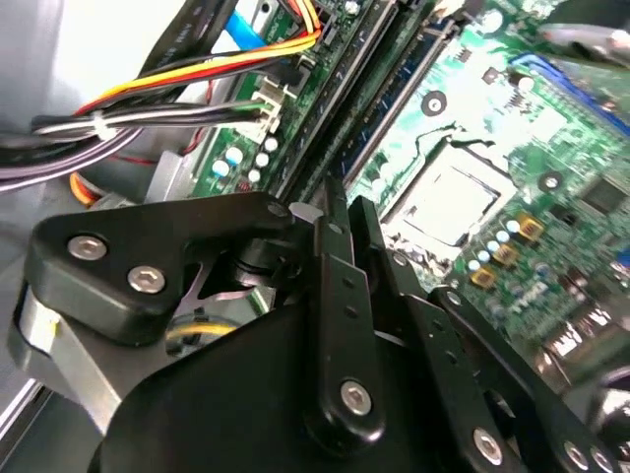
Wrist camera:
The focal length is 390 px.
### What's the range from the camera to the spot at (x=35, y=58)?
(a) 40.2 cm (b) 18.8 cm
b

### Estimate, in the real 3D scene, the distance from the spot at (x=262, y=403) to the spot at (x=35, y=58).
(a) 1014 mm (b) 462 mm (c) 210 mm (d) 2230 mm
c

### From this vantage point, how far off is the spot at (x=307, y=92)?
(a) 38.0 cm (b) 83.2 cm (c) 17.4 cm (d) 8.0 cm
c

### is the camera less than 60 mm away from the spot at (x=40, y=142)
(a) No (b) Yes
a

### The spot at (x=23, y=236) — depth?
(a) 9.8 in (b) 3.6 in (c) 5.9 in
c

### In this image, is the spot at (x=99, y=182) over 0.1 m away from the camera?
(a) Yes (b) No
a

